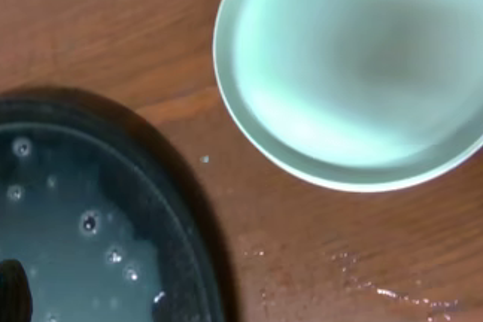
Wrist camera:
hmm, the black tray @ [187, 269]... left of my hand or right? left
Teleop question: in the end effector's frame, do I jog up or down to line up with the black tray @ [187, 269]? down
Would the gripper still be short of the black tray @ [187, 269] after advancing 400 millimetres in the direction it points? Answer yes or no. no
